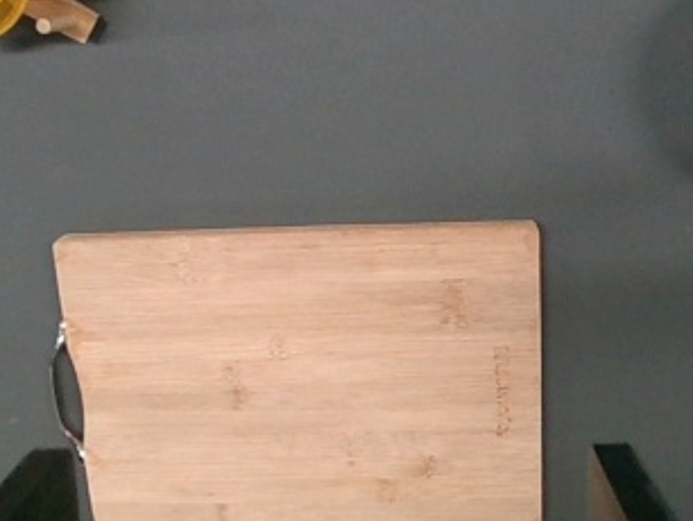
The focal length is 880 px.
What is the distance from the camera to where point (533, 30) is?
1.791ft

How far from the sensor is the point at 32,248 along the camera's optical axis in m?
0.631

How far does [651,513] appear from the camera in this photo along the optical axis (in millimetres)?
126

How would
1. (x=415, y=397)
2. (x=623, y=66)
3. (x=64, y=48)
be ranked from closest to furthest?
(x=623, y=66) < (x=64, y=48) < (x=415, y=397)

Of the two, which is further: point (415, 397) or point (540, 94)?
point (415, 397)

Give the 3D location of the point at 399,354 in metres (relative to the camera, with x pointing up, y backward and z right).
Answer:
(-0.063, -0.613, 0.037)

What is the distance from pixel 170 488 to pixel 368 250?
237 mm

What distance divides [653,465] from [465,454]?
13.6cm

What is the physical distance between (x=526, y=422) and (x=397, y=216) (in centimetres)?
17.1

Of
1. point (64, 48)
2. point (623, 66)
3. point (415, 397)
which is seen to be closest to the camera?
point (623, 66)

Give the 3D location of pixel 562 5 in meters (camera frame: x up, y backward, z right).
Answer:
(0.162, -0.539, 0.138)

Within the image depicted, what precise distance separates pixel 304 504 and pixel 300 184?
0.777 ft

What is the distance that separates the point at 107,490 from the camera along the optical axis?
2.221 ft

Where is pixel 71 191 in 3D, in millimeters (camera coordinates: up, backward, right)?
(49, -614, -189)

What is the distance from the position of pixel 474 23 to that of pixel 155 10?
209mm

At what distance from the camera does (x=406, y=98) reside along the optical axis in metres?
0.569

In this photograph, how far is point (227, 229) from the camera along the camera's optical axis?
1.999ft

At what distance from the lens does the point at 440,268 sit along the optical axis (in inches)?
23.23

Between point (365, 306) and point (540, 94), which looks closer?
point (540, 94)

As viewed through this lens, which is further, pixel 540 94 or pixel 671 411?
pixel 671 411

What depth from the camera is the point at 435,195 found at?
58.8cm

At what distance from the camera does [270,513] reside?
667mm

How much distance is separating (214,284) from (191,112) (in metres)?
0.119
